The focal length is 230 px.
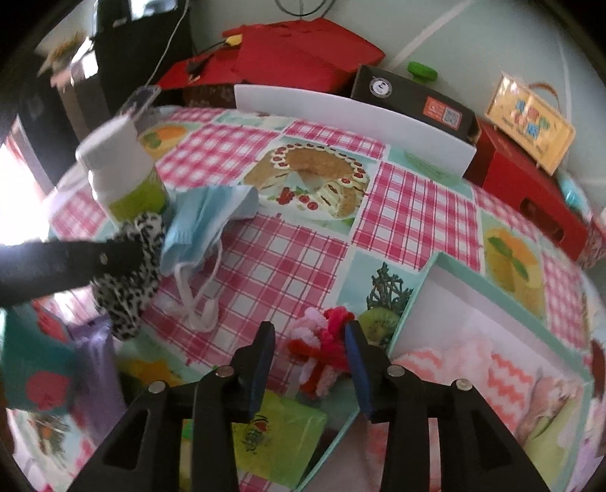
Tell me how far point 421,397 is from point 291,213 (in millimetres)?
160

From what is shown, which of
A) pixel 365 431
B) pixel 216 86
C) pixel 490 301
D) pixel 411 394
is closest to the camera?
pixel 411 394

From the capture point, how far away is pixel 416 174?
0.223 m

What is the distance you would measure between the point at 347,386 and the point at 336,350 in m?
0.030

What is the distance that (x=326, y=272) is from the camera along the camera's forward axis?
0.161 m

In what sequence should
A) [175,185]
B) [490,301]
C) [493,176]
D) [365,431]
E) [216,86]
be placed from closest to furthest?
[365,431] < [490,301] < [175,185] < [493,176] < [216,86]

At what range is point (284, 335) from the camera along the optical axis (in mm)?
137

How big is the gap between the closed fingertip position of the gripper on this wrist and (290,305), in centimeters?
2.5

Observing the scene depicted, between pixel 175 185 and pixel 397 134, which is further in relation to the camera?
pixel 397 134

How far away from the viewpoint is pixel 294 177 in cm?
20.9

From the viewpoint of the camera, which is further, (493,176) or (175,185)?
(493,176)

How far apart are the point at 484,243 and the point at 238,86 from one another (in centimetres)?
43.3

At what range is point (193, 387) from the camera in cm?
6.8

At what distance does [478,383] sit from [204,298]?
0.184m

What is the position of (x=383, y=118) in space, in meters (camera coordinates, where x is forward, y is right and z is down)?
(0.264, 0.105, -0.207)

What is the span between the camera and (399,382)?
0.069 metres

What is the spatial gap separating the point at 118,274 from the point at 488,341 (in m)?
0.245

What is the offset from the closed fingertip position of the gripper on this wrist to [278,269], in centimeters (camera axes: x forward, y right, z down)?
(3.1, -2.1, -3.5)

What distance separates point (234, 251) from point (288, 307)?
0.194ft

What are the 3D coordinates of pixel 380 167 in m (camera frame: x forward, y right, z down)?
(0.223, 0.077, -0.106)

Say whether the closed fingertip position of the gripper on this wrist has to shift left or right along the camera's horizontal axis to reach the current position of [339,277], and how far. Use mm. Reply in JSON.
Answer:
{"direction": "right", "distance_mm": 21}

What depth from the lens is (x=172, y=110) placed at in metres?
0.306

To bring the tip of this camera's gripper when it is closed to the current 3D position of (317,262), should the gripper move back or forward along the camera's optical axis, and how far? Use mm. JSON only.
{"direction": "forward", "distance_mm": 36}

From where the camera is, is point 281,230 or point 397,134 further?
point 397,134

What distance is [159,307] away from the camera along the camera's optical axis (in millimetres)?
139

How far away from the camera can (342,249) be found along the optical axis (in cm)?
17.1

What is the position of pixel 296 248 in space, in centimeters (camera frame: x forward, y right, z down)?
(17.0, -0.8, -1.3)
